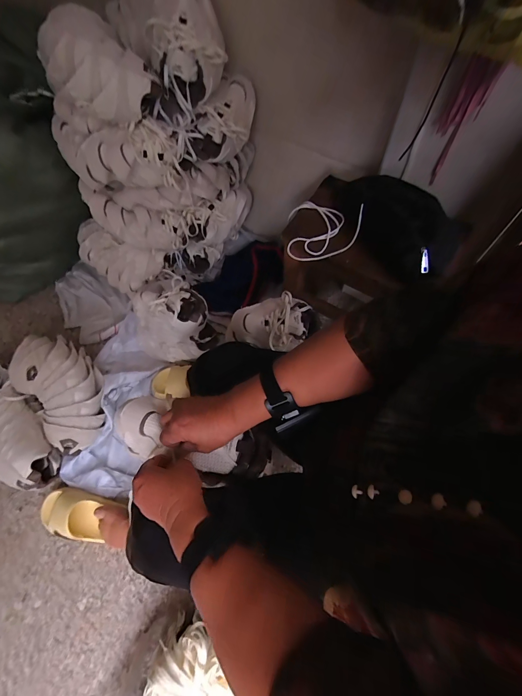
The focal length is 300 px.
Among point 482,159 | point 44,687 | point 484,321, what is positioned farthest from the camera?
point 44,687

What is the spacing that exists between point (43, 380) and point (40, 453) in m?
0.188

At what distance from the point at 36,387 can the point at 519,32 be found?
111.8 cm

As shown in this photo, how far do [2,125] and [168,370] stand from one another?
69.2 cm

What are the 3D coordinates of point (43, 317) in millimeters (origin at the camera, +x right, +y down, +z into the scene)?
(-775, -108, 1076)

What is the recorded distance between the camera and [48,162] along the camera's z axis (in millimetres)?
775

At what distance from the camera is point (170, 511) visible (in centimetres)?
32.9

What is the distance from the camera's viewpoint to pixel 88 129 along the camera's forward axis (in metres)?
0.666

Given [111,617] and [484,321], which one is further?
[111,617]

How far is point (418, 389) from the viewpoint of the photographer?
25.0 cm

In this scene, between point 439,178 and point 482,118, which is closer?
point 482,118

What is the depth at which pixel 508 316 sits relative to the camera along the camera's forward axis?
0.623ft

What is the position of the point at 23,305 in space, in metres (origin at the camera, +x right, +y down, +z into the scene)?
(-0.851, -0.154, 1.084)

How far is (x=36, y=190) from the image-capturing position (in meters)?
0.779

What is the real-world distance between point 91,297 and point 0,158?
0.459 m

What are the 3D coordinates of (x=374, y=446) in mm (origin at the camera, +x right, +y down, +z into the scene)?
(98, 84, 260)

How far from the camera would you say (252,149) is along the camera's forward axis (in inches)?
35.96

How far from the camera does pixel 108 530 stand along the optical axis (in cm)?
71.2

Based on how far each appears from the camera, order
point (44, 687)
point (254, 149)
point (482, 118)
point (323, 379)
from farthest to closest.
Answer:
1. point (254, 149)
2. point (44, 687)
3. point (482, 118)
4. point (323, 379)

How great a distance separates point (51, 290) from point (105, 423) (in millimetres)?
645

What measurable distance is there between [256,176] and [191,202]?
296mm

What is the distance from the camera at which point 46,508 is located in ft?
2.490
